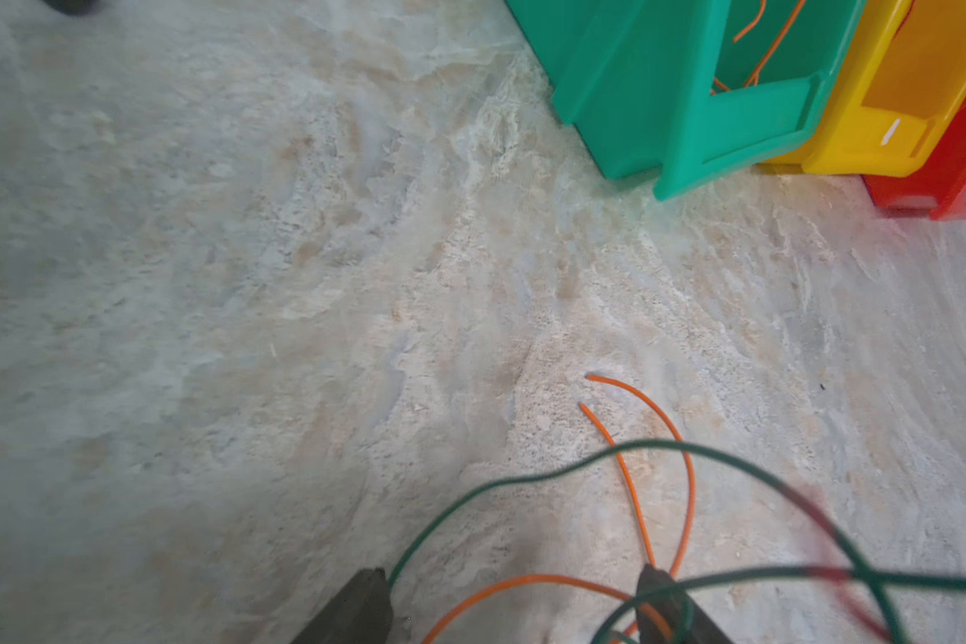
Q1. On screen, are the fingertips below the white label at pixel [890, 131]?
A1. Yes.

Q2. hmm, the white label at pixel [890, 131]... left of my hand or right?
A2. Right!

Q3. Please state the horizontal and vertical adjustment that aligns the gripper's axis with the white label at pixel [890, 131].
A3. Go 7.9 in right and 3.8 in up.

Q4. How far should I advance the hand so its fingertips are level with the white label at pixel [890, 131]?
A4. 6.8 in along the approach axis.

